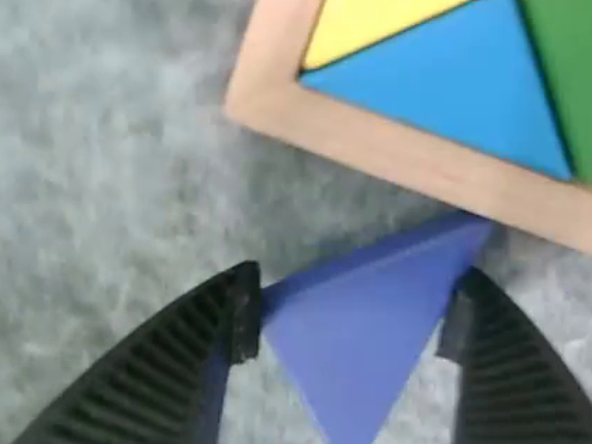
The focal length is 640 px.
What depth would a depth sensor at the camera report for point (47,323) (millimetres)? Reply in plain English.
Maybe 149mm.
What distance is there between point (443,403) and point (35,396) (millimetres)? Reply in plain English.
It comes to 96mm.
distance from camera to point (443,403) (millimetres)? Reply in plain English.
About 149mm from the camera.
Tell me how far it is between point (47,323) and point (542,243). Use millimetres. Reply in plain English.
~109mm
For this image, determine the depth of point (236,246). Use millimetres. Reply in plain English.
That's 136mm.
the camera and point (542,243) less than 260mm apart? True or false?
True
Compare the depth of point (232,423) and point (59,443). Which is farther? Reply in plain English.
The more distant is point (232,423).
